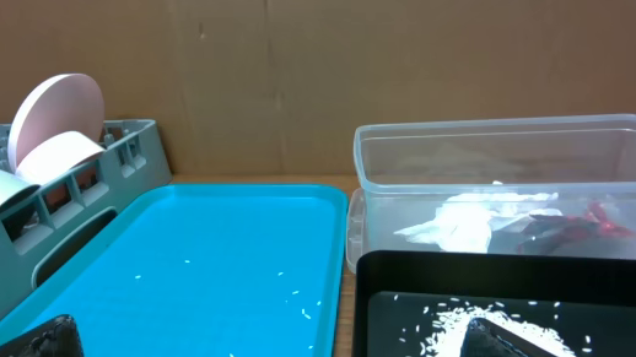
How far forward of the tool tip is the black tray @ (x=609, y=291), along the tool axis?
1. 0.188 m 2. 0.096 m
1.
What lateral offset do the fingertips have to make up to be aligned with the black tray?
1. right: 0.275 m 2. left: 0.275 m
1.
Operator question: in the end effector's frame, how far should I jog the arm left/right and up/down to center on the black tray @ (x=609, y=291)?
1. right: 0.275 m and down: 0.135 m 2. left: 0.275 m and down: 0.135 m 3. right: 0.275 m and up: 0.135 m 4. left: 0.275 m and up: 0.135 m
1.
